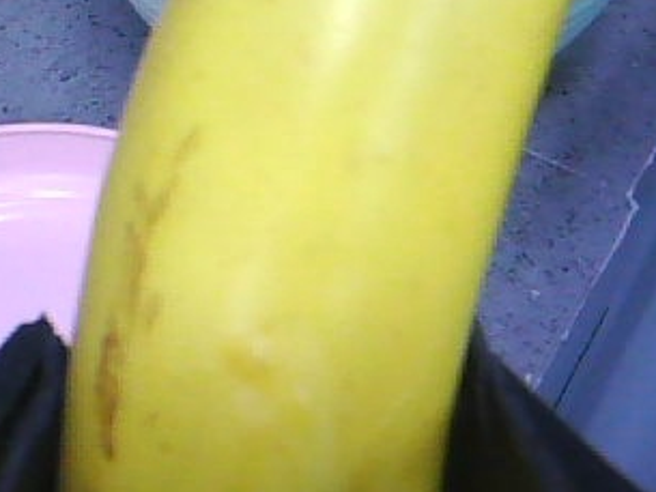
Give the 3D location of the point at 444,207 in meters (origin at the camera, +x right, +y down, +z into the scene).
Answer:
(0.010, -0.003, 0.093)

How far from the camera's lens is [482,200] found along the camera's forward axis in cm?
9.7

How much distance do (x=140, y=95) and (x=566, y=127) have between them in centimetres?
28.7

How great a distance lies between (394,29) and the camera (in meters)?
0.088

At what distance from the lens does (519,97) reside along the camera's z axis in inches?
3.83

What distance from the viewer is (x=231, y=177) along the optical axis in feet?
0.290

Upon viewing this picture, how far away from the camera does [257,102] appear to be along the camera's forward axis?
8.8cm

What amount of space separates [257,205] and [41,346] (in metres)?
0.035

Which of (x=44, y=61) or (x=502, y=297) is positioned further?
(x=44, y=61)

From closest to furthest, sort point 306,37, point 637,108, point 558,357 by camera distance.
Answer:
point 306,37
point 558,357
point 637,108

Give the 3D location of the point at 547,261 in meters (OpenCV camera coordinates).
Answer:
(0.068, 0.004, 0.336)

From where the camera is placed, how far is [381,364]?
9.2 cm

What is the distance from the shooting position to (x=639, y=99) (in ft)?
1.217

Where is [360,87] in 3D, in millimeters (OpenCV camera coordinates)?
(3, -13, 88)

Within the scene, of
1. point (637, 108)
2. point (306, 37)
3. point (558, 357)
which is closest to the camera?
point (306, 37)

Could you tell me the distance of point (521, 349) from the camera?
1.047 ft

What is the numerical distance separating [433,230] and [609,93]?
298 millimetres

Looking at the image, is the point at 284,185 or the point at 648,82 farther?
the point at 648,82

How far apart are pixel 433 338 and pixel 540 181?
0.265 metres

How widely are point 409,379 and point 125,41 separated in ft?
1.059

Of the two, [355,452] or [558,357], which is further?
[558,357]

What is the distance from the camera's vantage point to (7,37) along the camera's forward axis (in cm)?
39.5
